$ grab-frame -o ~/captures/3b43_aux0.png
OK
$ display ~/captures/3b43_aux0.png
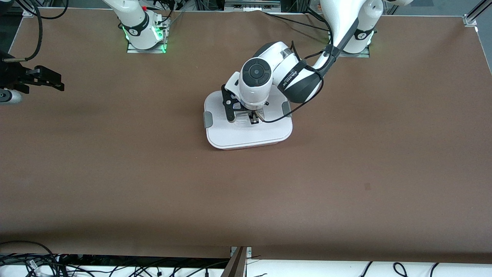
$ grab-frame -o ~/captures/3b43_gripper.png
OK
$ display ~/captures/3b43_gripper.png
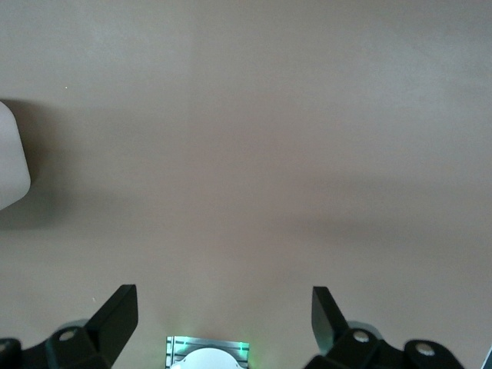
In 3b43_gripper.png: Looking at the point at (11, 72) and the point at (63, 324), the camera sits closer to the point at (11, 72).
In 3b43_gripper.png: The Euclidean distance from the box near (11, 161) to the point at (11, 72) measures 16 cm.
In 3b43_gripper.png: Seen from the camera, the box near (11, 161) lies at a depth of 52 cm.
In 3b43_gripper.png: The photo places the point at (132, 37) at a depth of 51 cm.
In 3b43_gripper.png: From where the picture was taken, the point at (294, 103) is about 54 cm away.
